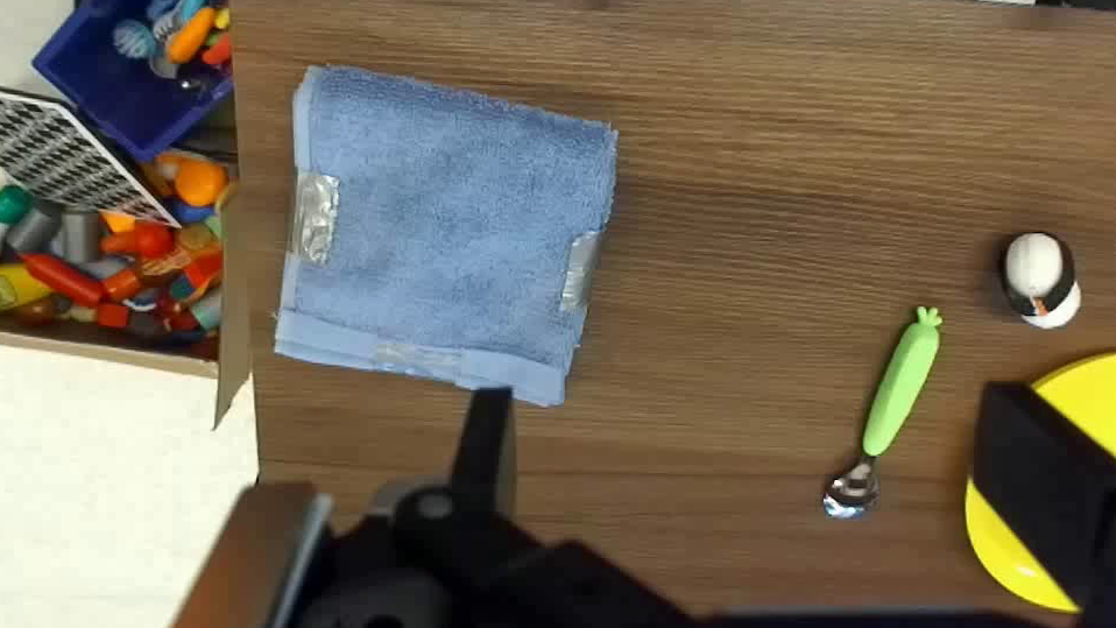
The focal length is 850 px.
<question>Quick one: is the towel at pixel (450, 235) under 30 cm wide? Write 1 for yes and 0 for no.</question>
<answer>1</answer>
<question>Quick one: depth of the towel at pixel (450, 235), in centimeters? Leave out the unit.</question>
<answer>48.0</answer>
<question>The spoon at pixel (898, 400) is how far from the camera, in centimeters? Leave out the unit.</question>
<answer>51.1</answer>
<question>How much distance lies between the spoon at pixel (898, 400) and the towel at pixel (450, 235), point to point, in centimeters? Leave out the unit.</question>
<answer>28.1</answer>
